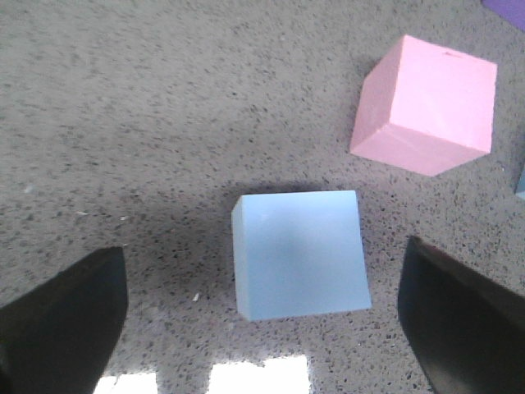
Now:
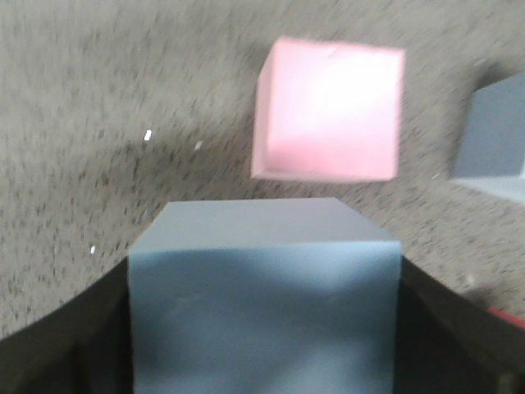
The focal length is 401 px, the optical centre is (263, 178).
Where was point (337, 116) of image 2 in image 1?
[448, 96]
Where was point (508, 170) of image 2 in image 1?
out of view
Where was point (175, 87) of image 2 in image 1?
[298, 75]
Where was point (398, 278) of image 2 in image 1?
on the gripper
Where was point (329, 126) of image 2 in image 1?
[441, 102]
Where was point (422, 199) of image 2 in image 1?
[491, 205]
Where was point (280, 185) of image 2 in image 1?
[372, 168]
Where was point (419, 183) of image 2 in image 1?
[489, 191]
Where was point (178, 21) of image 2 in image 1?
[307, 30]
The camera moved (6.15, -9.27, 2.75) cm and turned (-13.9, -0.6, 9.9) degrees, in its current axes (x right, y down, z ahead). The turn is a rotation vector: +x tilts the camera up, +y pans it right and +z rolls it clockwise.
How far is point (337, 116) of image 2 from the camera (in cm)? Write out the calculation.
Match in image 1: (448, 96)
Lens distortion: small
With the camera's turn undone = (448, 96) rotated by (13.9, 0.6, -9.9) degrees = (444, -49)
Shift in y = -49 − 116 = -165 px
Pixels from centre = -49 − 178 = -227 px
Depth = (focal length × move down − pixels from centre × move ahead) / shift = (401 × (-9.27) − (-227) × 2.75) / (-165) = (-3717.27 − (-624.25)) / (-165) = -3093.02 / (-165) = 18.7 cm
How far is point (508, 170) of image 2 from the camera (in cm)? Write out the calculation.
Match in image 1: out of view, so can't triangulate
Depth ≈ 20.8 cm
